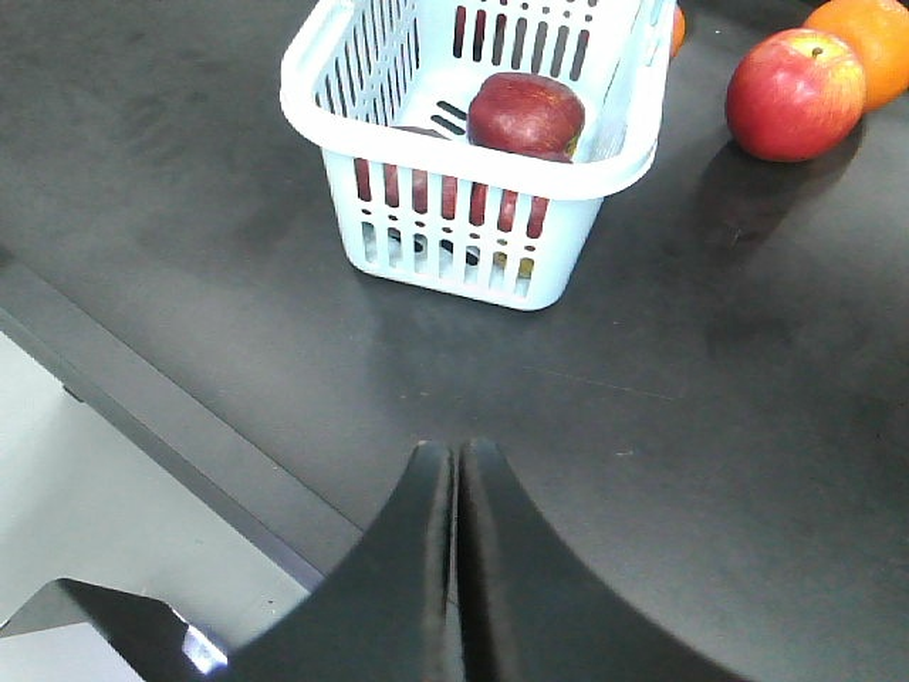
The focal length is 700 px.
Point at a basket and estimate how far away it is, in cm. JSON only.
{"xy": [371, 67], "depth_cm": 47.1}
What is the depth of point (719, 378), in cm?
45.1
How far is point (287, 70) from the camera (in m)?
0.36
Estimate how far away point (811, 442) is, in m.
0.43
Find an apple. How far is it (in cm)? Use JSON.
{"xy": [797, 88], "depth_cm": 51.0}
